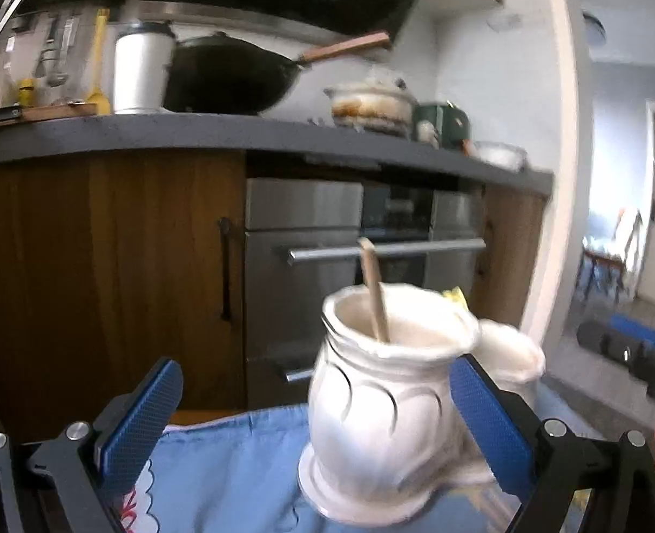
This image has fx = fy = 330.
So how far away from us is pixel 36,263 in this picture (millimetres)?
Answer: 310
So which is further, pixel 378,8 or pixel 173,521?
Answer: pixel 378,8
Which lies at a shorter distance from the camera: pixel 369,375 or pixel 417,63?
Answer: pixel 369,375
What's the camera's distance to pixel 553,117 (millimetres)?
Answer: 882
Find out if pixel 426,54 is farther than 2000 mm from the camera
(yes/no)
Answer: No.
